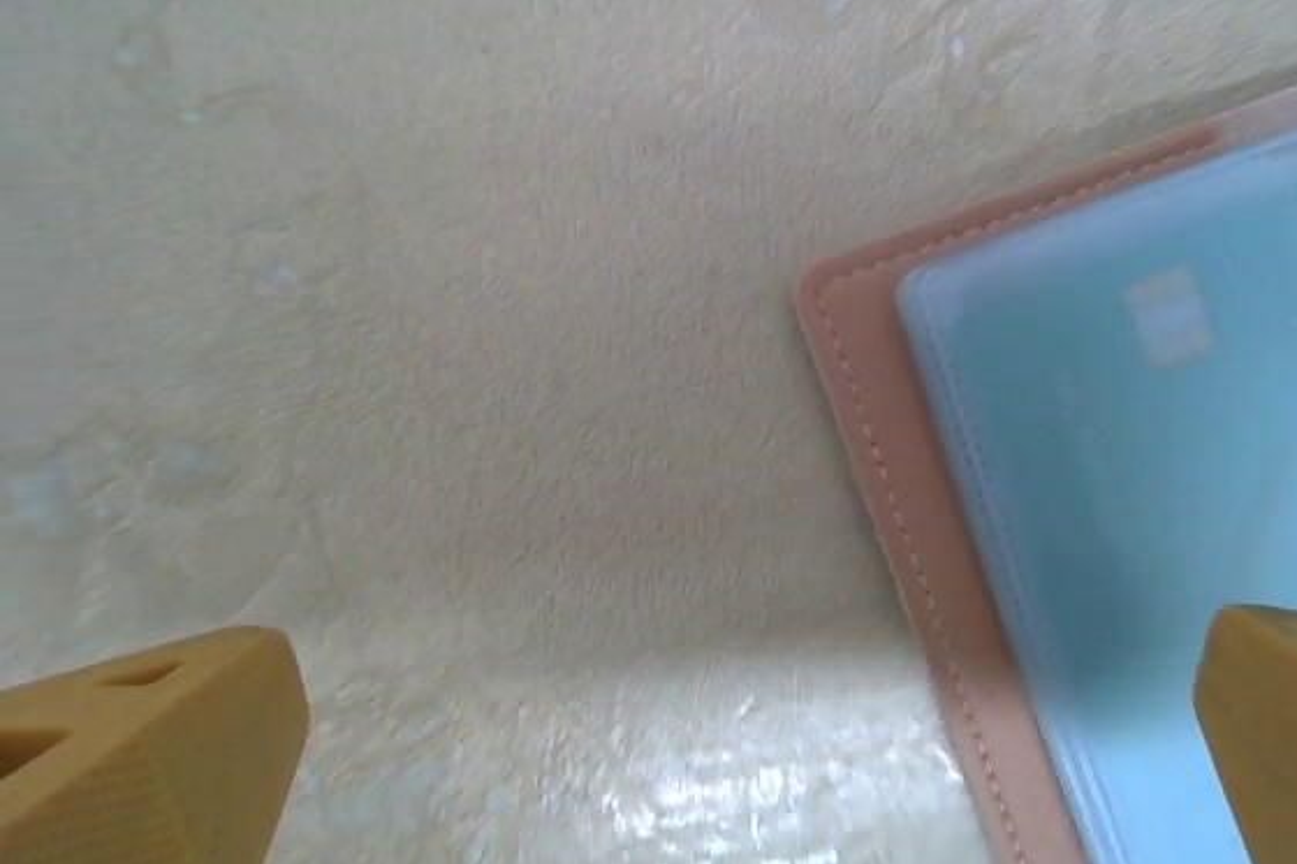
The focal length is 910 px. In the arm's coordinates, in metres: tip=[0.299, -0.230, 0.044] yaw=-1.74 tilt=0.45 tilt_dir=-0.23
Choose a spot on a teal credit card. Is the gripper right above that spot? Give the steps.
Teal credit card: at (1191, 406)
Where the gripper would land: (732, 577)
Error right in the image ≈ 0.058 m
Error up in the image ≈ 0.024 m
Image right, in the arm's axes = (cos(yaw), sin(yaw)) = (cos(-1.74), sin(-1.74)) = (-0.168, -0.986)
Image up, in the arm's axes = (-sin(yaw), cos(yaw)) = (0.986, -0.168)
Move = error right × image right + error up × image up = 0.058 × (-0.168, -0.986) + 0.024 × (0.986, -0.168) = (0.014, -0.061) m
New position = tip + move = (0.299, -0.230) + (0.014, -0.061) = (0.313, -0.291) m
Length of the move = √(0.014² + (-0.061)²) = 0.063 m
Lined up (within 0.02 m)? 0.063 ≥ 0.02, so no
